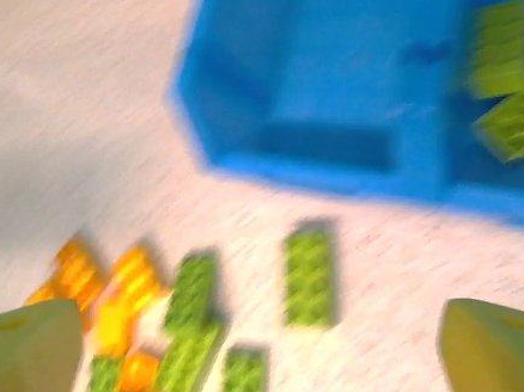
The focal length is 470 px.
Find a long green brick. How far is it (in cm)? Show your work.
Location: (188, 359)
Endpoints: (168, 349), (209, 368)
Size in pixels = sqrt((209 - 168)**2 + (368 - 349)**2) = 45 px
Actual size ~ 3.4 cm
Distance from the camera = focal length * actual size / size in pixels = 470 * 3.4 / 45 = 35.5 cm
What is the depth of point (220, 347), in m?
0.354
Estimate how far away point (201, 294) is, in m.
0.351
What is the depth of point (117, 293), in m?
0.402
